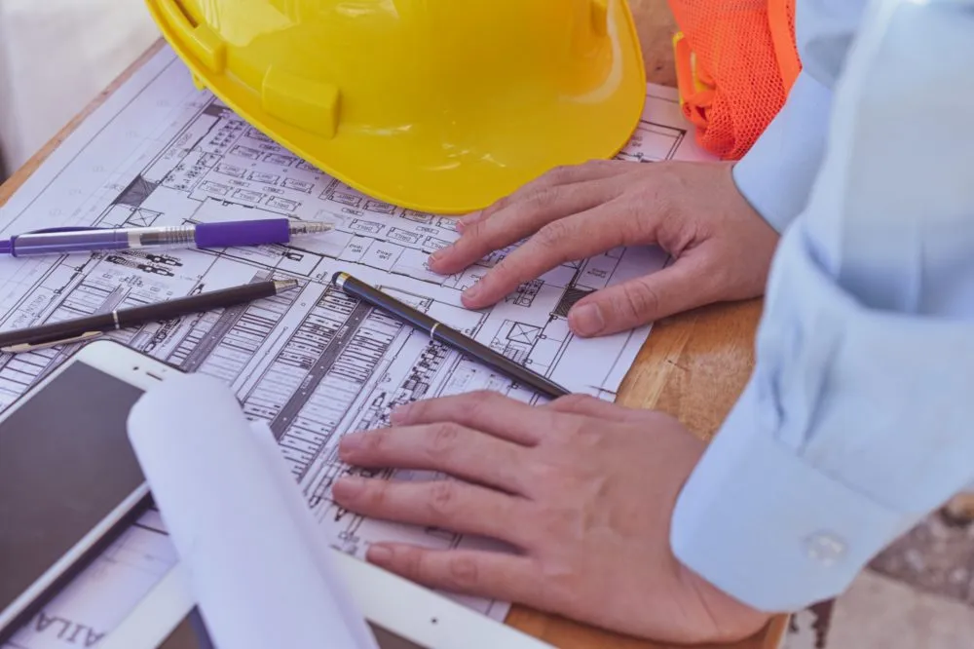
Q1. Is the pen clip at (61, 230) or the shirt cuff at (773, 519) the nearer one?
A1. shirt cuff

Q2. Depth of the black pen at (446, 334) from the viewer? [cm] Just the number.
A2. 58.3

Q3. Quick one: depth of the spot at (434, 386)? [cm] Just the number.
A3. 57.1

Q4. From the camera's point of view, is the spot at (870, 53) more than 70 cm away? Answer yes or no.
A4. no

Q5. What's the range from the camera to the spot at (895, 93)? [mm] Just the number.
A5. 392

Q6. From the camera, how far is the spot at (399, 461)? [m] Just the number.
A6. 0.533

